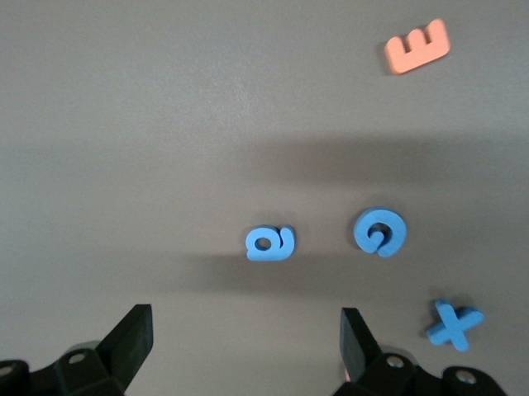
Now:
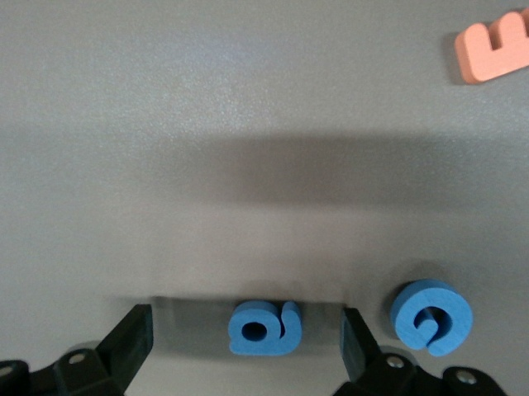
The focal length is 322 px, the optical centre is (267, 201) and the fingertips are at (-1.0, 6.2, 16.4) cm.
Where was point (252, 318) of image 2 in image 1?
[261, 234]
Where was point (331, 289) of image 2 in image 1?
[313, 214]
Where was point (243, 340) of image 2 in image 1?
[256, 250]
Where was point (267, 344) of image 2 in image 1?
[271, 252]
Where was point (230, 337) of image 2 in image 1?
[247, 248]
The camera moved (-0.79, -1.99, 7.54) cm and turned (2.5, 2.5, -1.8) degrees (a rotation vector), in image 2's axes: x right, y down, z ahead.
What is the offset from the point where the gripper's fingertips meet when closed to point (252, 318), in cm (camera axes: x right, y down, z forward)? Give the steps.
Match in image 1: (261, 234)
Lens distortion: small
With the camera's turn undone = (261, 234) rotated by (-2.5, -2.5, 1.8) degrees = (246, 248)
Parallax in y = 248 - 318 = -70 px
Pixels from centre = 248 - 201 = 47 px
Depth = (focal length * move down - pixels from centre * move ahead) / parallax = (322 * (-1.99) - 47 * 7.54) / (-70) = (-640.78 - 354.38) / (-70) = -995.16 / (-70) = 14.2 cm
Right of the camera = (x - centre x) * depth / focal length = (252 - 267) * 14.2 / 322 = -0.7 cm
Down from the camera = (y - centre y) * depth / focal length = (318 - 201) * 14.2 / 322 = 5.2 cm
From the fingertips = (right, down, depth) - fingertips = (-0.7, 5.2, 14.2) - (-1.0, 6.2, 16.4) = (0.3, -1.0, -2.2) cm
Would closing now pinch that exact spot? maybe
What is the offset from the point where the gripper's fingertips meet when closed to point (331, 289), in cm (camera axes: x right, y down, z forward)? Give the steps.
Match in image 1: (313, 214)
Lens distortion: small
With the camera's turn undone = (313, 214) rotated by (-2.5, -2.5, 1.8) degrees = (298, 229)
Parallax in y = 229 - 289 = -60 px
Pixels from centre = 229 - 201 = 28 px
Depth = (focal length * move down - pixels from centre * move ahead) / parallax = (322 * (-1.99) - 28 * 7.54) / (-60) = (-640.78 - 211.12) / (-60) = -851.9 / (-60) = 14.2 cm
Right of the camera = (x - centre x) * depth / focal length = (331 - 267) * 14.2 / 322 = 2.8 cm
Down from the camera = (y - centre y) * depth / focal length = (289 - 201) * 14.2 / 322 = 3.9 cm
From the fingertips = (right, down, depth) - fingertips = (2.8, 3.9, 14.2) - (-1.0, 6.2, 16.4) = (3.8, -2.3, -2.2) cm
Would closing now pinch that exact spot? no
